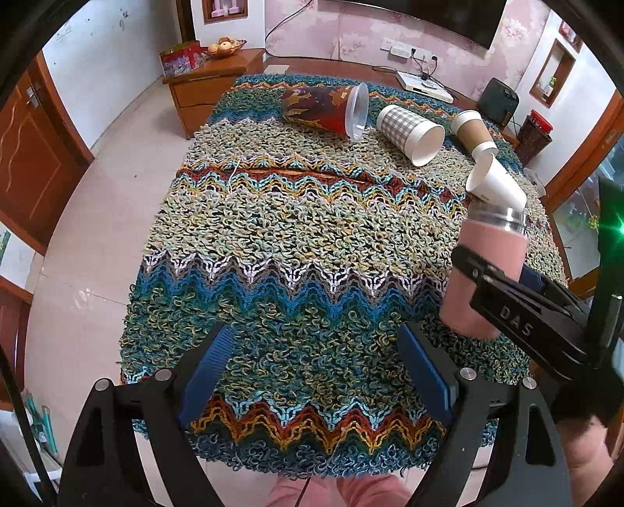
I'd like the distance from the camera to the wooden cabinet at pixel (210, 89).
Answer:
The wooden cabinet at pixel (210, 89) lies at roughly 92.3 cm from the camera.
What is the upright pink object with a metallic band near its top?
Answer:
It appears to be an insulated bottle or tumbler.
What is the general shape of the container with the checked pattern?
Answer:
A tapered cylinder.
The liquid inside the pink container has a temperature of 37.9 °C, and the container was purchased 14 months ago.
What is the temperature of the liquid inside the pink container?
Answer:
The temperature of the liquid is 37.9 °C.
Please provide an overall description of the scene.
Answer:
The photo shows an indoor room viewed from above a table covered with a multicoloured, looped textile. Several containers rest toward the far and right sides of the table, and black gripper jaws with blue pads extend into the foreground. A wooden cabinet, a pink patterned wall and wooden doors are visible in the background.
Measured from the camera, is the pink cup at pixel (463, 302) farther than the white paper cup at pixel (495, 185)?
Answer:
no
